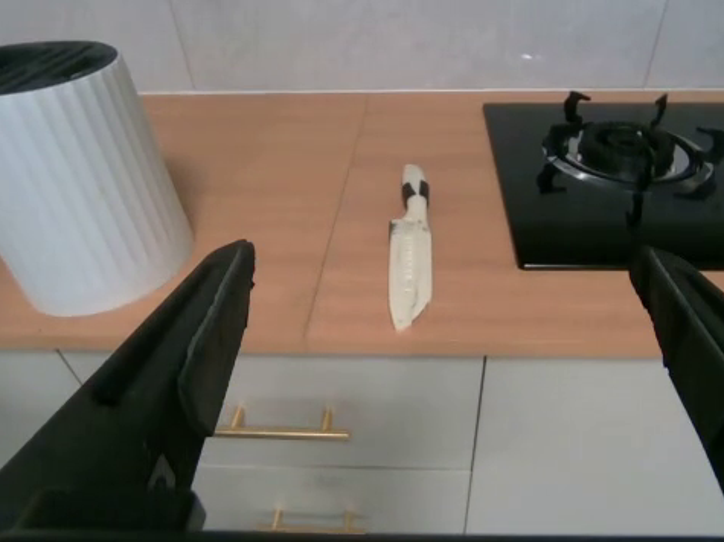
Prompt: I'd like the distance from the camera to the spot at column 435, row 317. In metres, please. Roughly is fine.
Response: around 0.42 metres

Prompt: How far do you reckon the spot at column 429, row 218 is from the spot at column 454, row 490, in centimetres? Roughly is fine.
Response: around 33 centimetres

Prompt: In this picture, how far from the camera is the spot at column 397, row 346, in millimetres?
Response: around 404 millimetres

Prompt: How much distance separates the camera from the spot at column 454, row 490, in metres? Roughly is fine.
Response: around 0.60 metres

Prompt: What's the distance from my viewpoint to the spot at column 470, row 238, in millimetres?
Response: around 503 millimetres

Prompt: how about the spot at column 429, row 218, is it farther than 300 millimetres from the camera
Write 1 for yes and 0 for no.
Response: 1

